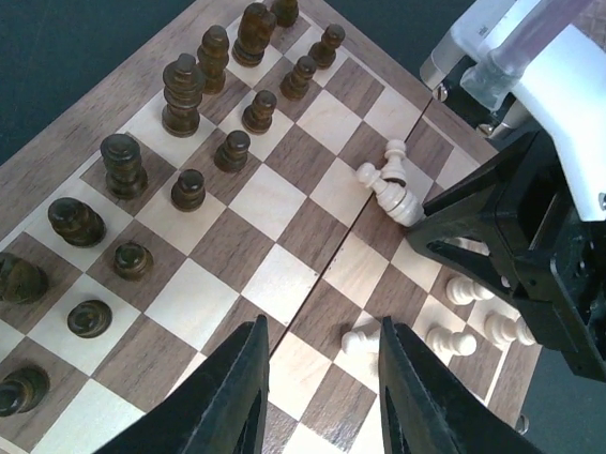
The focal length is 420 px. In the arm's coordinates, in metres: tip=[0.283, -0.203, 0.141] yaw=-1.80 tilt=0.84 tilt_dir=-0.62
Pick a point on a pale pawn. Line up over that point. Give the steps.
Pale pawn: at (396, 199)
Spot straight below the gripper: (235, 340)
Error right in the picture ≈ 0.079 m
Error up in the picture ≈ 0.073 m
Picture right, in the arm's axes = (cos(yaw), sin(yaw)) = (cos(-1.80), sin(-1.80)) = (-0.227, -0.974)
Picture up, in the arm's axes = (-sin(yaw), cos(yaw)) = (0.974, -0.227)
Move = error right * picture right + error up * picture up = 0.079 * (-0.227, -0.974) + 0.073 * (0.974, -0.227) = (0.053, -0.094) m
Goal = tip + move = (0.283, -0.203) + (0.053, -0.094) = (0.336, -0.297) m
Distance to move = sqrt(0.053^2 + (-0.094)^2) = 0.108 m
Lined up to begin with (within 0.02 m)? 0.108 >= 0.02, so no
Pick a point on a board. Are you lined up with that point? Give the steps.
Board: at (291, 244)
Spot straight below the gripper: (235, 340)
Error right in the picture ≈ 0.026 m
Error up in the picture ≈ 0.046 m
Picture right, in the arm's axes = (cos(yaw), sin(yaw)) = (cos(-1.80), sin(-1.80)) = (-0.227, -0.974)
Picture up, in the arm's axes = (-sin(yaw), cos(yaw)) = (0.974, -0.227)
Move = error right * picture right + error up * picture up = 0.026 * (-0.227, -0.974) + 0.046 * (0.974, -0.227) = (0.039, -0.036) m
Goal = tip + move = (0.283, -0.203) + (0.039, -0.036) = (0.322, -0.239) m
Distance to move = sqrt(0.039^2 + (-0.036)^2) = 0.053 m
Lined up (within 0.02 m)? 0.053 >= 0.02, so no
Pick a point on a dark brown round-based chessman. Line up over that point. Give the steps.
Dark brown round-based chessman: at (23, 390)
Spot straight below the gripper: (235, 340)
Error right in the picture ≈ -0.074 m
Error up in the picture ≈ -0.016 m
Picture right, in the arm's axes = (cos(yaw), sin(yaw)) = (cos(-1.80), sin(-1.80)) = (-0.227, -0.974)
Picture up, in the arm's axes = (-sin(yaw), cos(yaw)) = (0.974, -0.227)
Move = error right * picture right + error up * picture up = -0.074 * (-0.227, -0.974) + (-0.016) * (0.974, -0.227) = (0.001, 0.076) m
Goal = tip + move = (0.283, -0.203) + (0.001, 0.076) = (0.284, -0.127) m
Distance to move = sqrt(0.001^2 + 0.076^2) = 0.076 m
Lined up to begin with (within 0.02 m)? 0.076 >= 0.02, so no
